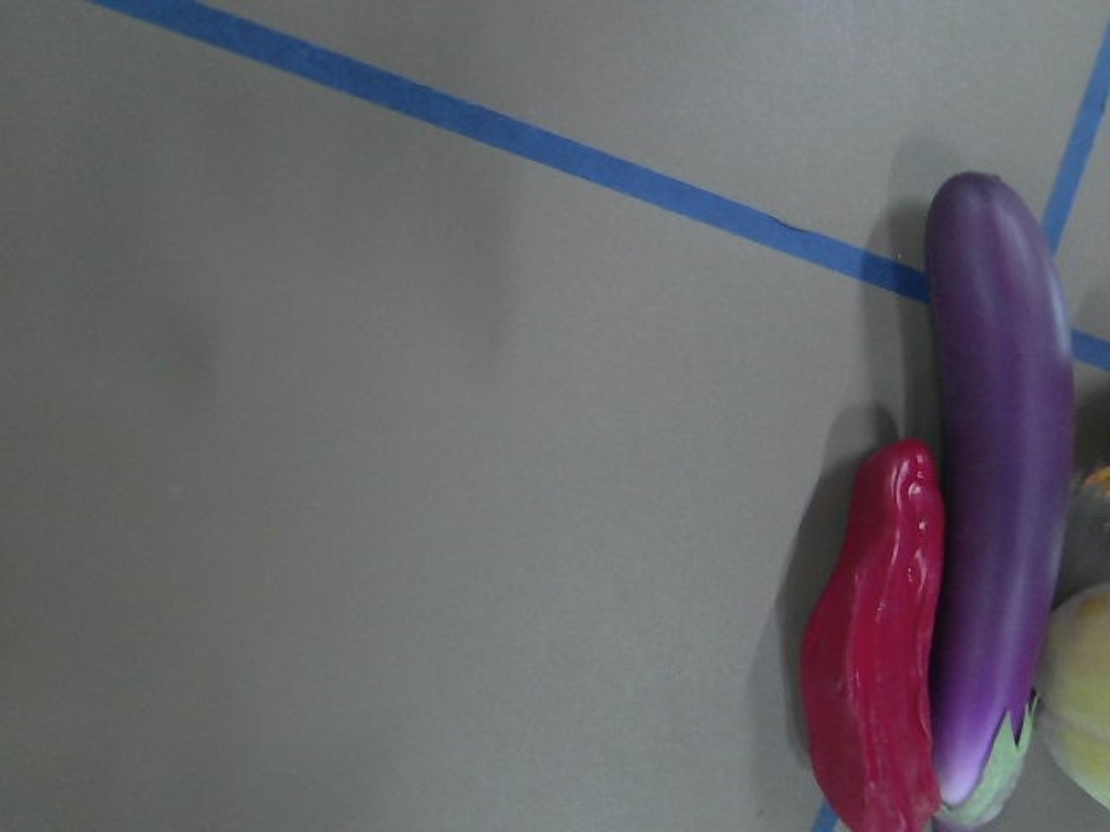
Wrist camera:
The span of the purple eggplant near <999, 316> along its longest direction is 21.3 cm.
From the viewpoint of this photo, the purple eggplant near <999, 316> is 25.3 cm away.
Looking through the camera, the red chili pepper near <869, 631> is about 26.8 cm away.
